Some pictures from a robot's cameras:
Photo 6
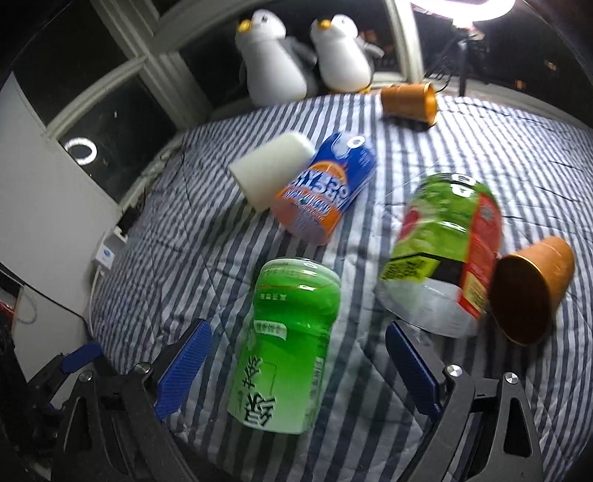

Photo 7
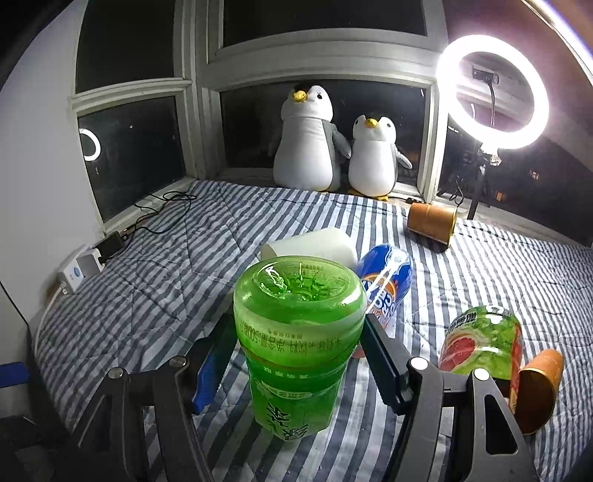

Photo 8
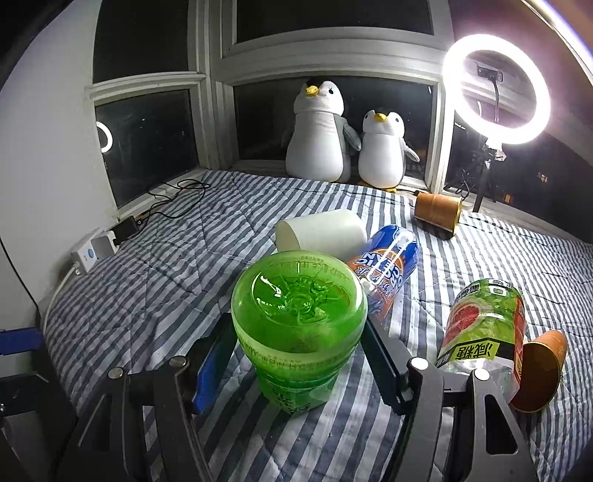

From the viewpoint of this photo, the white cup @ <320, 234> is 9.5 inches away.
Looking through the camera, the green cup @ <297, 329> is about 3.2 inches away.
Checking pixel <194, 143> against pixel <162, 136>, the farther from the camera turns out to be pixel <194, 143>.
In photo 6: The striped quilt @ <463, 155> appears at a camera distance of 8.8 inches.
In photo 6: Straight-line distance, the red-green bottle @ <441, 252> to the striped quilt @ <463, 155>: 9.1 inches.
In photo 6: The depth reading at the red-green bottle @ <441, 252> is 4.2 inches.
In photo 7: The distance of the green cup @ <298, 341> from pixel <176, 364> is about 1.9 inches.
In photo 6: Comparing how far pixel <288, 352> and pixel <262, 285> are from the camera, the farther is pixel <262, 285>.
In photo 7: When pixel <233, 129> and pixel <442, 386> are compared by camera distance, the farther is pixel <233, 129>.
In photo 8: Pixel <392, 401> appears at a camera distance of 2.6 inches.
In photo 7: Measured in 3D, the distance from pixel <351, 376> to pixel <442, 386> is 5.5 inches.
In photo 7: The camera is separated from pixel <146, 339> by 8.3 inches.
